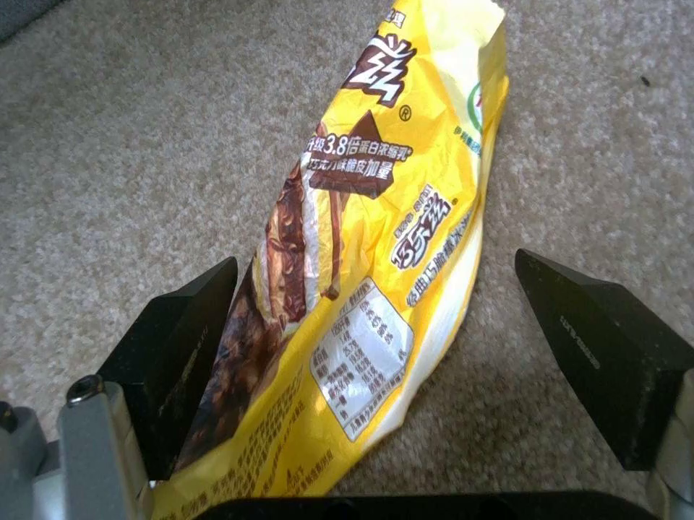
Locate the yellow snack wrapper with one point. It may not be in the frame, in which case answer 'null'.
Answer: [376, 239]
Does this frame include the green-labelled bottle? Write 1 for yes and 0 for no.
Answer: 0
